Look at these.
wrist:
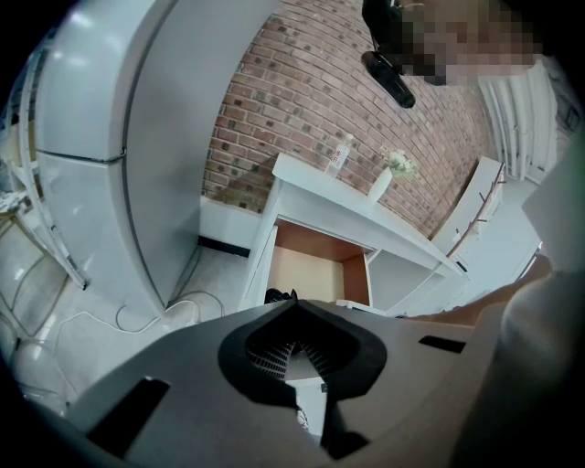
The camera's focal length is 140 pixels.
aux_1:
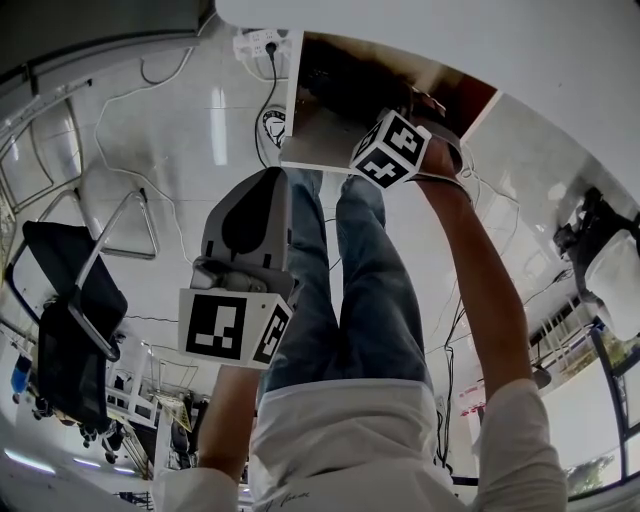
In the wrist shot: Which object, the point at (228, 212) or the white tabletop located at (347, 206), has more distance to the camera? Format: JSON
{"answer": "point at (228, 212)"}

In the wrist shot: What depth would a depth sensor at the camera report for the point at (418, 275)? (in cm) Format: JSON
{"answer_cm": 52.6}

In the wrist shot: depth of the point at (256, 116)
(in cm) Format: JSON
{"answer_cm": 53.7}

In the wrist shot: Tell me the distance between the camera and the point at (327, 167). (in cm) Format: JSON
{"answer_cm": 63.0}

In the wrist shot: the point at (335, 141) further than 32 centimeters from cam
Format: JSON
{"answer": true}

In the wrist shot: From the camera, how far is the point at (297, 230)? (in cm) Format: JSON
{"answer_cm": 31.3}

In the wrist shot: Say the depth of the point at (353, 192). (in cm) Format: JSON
{"answer_cm": 58.4}

